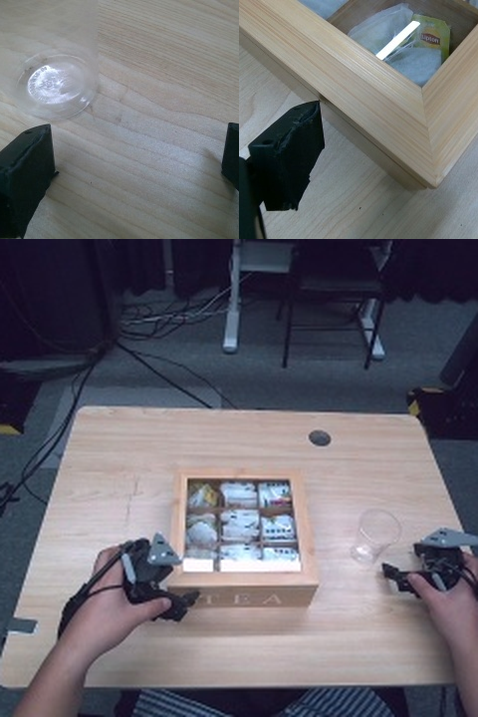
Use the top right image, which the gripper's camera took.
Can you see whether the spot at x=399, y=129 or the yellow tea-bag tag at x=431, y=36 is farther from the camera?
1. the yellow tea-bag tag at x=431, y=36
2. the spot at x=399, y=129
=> 1
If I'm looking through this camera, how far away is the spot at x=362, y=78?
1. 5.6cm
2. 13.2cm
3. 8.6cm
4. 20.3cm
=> 3
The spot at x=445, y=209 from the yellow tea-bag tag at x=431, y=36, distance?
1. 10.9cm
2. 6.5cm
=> 1
